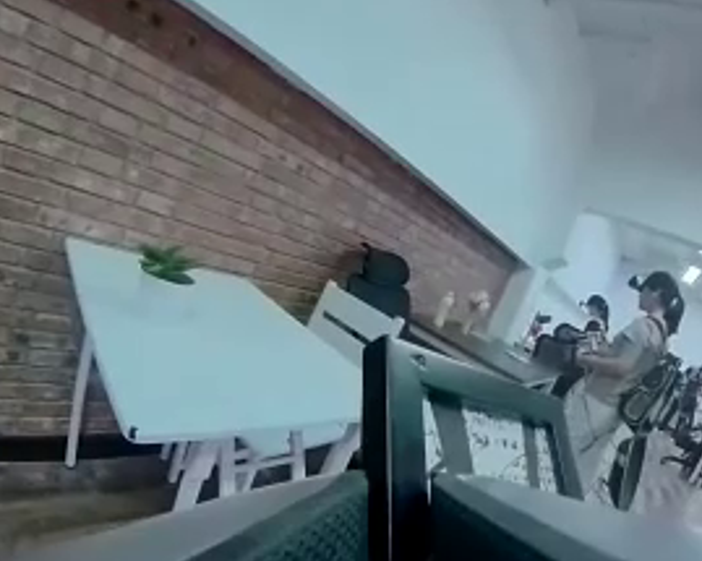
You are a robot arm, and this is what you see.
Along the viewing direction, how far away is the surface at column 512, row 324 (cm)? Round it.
309 cm, roughly.
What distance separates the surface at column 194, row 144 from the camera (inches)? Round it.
Estimated at 44 in.
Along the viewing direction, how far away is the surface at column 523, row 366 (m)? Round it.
It's roughly 2.13 m from the lens.
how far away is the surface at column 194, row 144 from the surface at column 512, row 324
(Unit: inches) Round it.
Close to 110 in.
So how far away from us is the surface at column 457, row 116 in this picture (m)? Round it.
1.69 m or so.
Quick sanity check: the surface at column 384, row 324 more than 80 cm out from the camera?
Yep.
